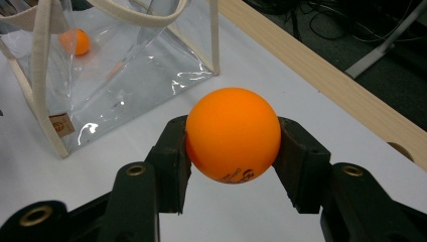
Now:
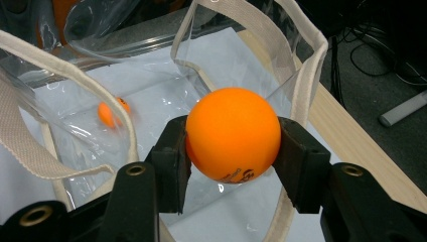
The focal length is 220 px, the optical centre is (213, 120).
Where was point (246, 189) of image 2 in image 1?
[199, 85]
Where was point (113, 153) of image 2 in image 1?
[79, 74]
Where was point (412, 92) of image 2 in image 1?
[368, 48]
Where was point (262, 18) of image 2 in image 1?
out of view
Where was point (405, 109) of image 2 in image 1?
[364, 63]
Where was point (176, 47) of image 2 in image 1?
out of view
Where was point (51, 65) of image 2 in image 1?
out of view
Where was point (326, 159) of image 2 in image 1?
on the gripper
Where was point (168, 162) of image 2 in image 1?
on the gripper
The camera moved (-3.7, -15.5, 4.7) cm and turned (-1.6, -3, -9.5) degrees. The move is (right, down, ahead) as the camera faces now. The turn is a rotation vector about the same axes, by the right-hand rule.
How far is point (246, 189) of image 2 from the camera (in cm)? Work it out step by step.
Same point in image 1: (199, 85)
Lens distortion: small
Corrected for the turn = (199, 85) rotated by (1.6, 3, 9.5) degrees = (217, 78)
Parallax in y = 78 - 189 = -111 px
Pixels from centre = 78 - 120 = -42 px
Depth = (focal length · move down - pixels from centre · move ahead) / parallax = (220 · (-15.5) - (-42) · 4.7) / (-111) = (-3410 - (-197.4)) / (-111) = -3212.6 / (-111) = 28.9 cm
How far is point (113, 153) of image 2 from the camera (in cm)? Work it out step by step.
Same point in image 1: (79, 74)
Lens distortion: small
Corrected for the turn = (79, 74) rotated by (1.6, 3, 9.5) degrees = (103, 49)
Parallax in y = 49 - 153 = -104 px
Pixels from centre = 49 - 120 = -71 px
Depth = (focal length · move down - pixels from centre · move ahead) / parallax = (220 · (-15.5) - (-71) · 4.7) / (-104) = (-3410 - (-333.7)) / (-104) = -3076.3 / (-104) = 29.6 cm
